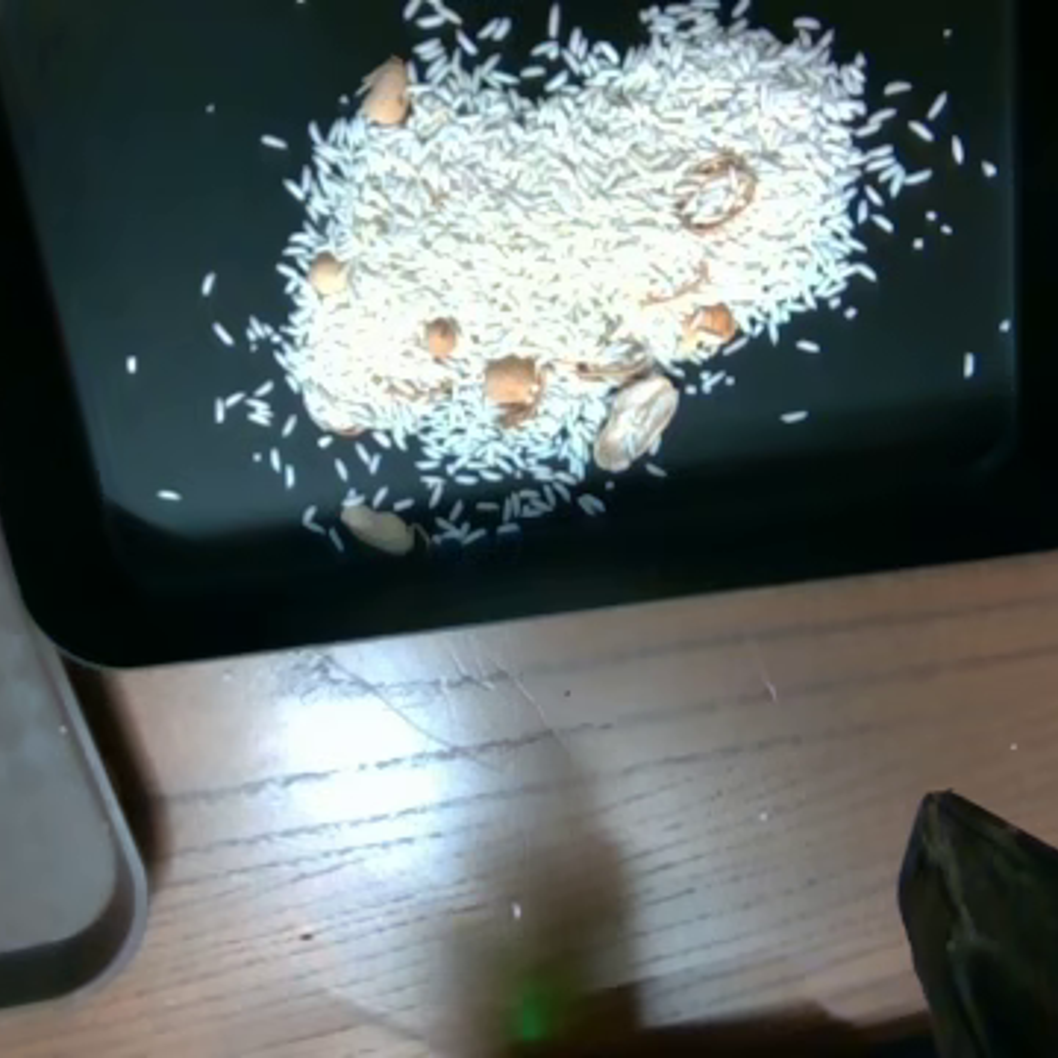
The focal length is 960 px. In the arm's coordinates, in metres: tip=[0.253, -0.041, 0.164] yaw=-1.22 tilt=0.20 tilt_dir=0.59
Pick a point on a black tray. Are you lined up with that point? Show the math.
Black tray: at (86, 192)
Going straight down, the gripper lands at: (454, 506)
Offset right in the picture ≈ -0.097 m
Offset up in the picture ≈ 0.082 m
Picture right, in the arm's axes = (cos(yaw), sin(yaw)) = (cos(-1.22), sin(-1.22)) = (0.344, -0.939)
Picture up, in the arm's axes = (-sin(yaw), cos(yaw)) = (0.939, 0.344)
Move = offset right · picture right + offset up · picture up = -0.097 · (0.344, -0.939) + 0.082 · (0.939, 0.344) = (0.044, 0.119) m
Target = tip + move = (0.253, -0.041) + (0.044, 0.119) = (0.297, 0.078) m
Distance to move = √(0.044² + 0.119²) = 0.127 m
Lined up (within 0.02 m)? 0.127 ≥ 0.02, so no
